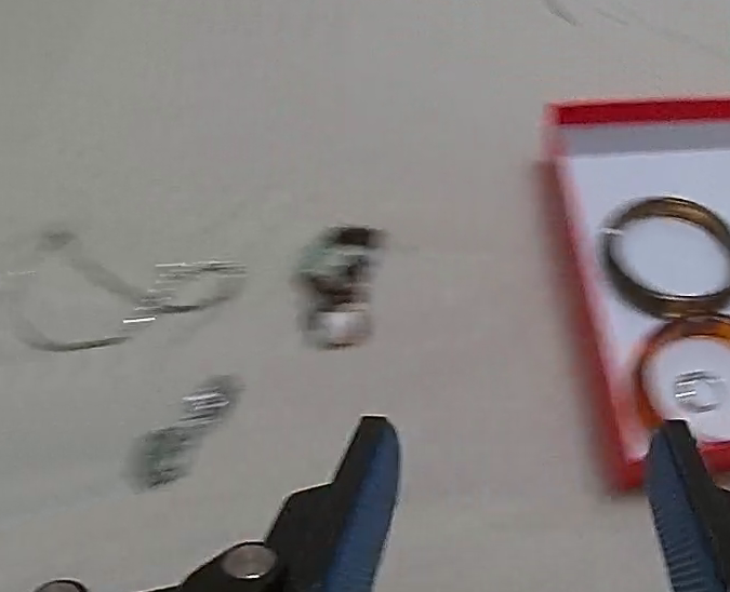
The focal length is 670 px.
how far away is the spot at pixel column 705, row 84 from the camera in this shot
[A] 230 millimeters [B] 133 millimeters [C] 399 millimeters [D] 690 millimeters
Answer: [C]
Determine whether the spot at pixel column 182, row 7 is located at a distance greater than 1000 millimeters from the camera.
[A] No [B] Yes
Answer: [A]
Tell me the distance from the viewpoint to the spot at pixel column 479, row 572.
[A] 239 millimeters [B] 99 millimeters [C] 154 millimeters
Answer: [A]
Does the spot at pixel column 164, row 339 lie beyond 400 millimeters of the camera?
[A] No [B] Yes
Answer: [A]
Is the spot at pixel column 369, row 242 out past 700 millimeters from the camera?
[A] Yes [B] No
Answer: [B]
What is the depth value of the spot at pixel column 204, row 17?
[A] 963 millimeters [B] 524 millimeters
Answer: [B]
What depth does the camera see the spot at pixel column 653, row 588 at?
[A] 325 millimeters [B] 222 millimeters
Answer: [B]
